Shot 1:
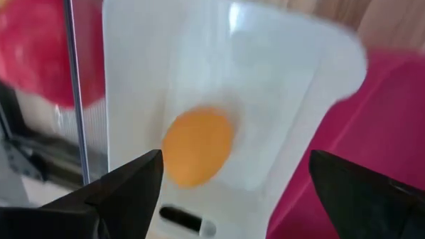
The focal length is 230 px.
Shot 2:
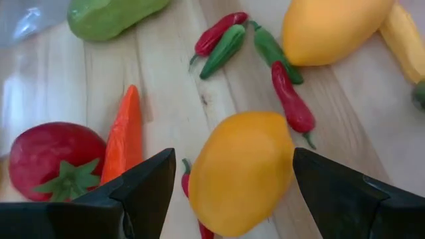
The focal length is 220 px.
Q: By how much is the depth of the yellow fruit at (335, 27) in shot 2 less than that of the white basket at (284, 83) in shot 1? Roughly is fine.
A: 7 centimetres
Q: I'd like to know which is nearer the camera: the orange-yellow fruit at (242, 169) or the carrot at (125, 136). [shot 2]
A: The orange-yellow fruit
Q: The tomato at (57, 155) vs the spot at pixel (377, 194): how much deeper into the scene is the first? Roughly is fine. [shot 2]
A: 9 centimetres
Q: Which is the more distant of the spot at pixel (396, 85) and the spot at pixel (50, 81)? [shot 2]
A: The spot at pixel (50, 81)
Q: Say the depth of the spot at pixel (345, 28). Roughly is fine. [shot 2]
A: 12 centimetres
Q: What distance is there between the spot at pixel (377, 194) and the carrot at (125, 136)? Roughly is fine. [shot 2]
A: 17 centimetres
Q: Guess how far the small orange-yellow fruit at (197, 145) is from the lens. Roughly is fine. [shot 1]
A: 19 centimetres
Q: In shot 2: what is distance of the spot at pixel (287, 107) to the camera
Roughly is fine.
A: 15 centimetres
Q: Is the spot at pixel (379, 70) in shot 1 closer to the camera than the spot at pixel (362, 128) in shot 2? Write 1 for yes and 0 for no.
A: 0
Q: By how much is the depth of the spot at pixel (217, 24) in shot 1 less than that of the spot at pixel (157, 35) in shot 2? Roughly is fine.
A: 4 centimetres
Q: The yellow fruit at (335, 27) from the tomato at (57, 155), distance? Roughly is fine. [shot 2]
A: 20 centimetres
